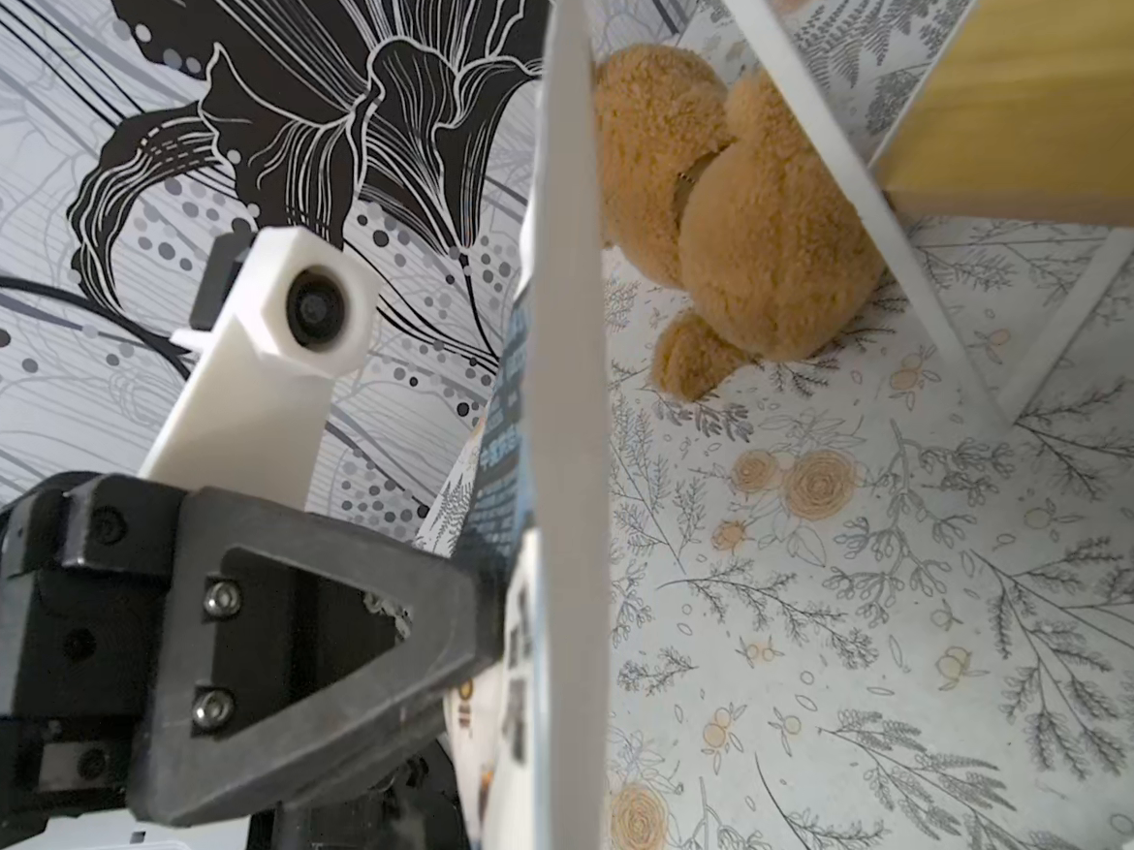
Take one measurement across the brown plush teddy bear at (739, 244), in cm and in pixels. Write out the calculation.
Physical span ≈ 20.4 cm
Opposite edges: (665, 46), (783, 360)
Apparent span = √((783 − 665)² + (360 − 46)²) = 335 px
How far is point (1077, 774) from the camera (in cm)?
24.2
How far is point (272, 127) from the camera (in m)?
0.560
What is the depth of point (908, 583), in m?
0.307
